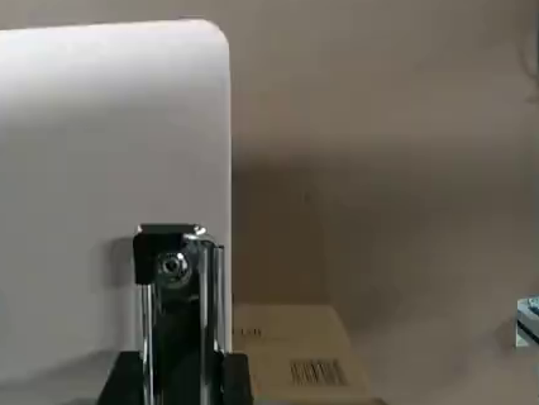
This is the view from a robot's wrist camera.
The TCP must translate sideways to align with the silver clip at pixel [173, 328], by 0.1 in to the left.
